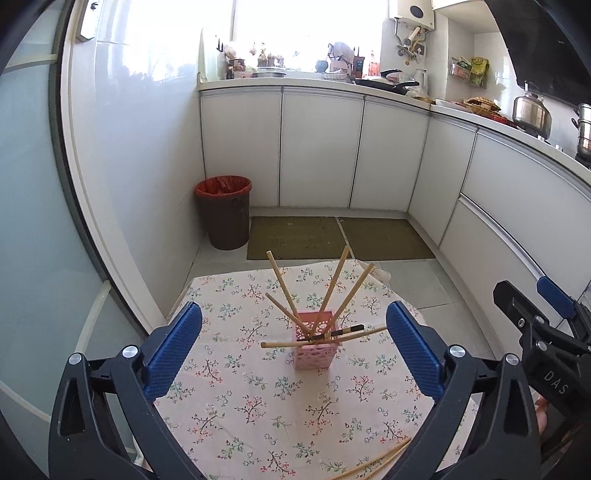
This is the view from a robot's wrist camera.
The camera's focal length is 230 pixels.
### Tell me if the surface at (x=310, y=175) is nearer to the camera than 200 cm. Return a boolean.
true

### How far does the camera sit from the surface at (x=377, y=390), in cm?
The camera is 34.2 cm from the surface at (x=377, y=390).

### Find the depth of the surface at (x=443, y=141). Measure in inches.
35.5 in, roughly.

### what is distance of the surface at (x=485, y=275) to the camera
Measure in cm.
The depth is 68.3 cm.

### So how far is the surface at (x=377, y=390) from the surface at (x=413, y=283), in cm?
That's roughly 71.4 cm.

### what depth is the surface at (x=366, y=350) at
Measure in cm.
The surface at (x=366, y=350) sits about 41.8 cm away.

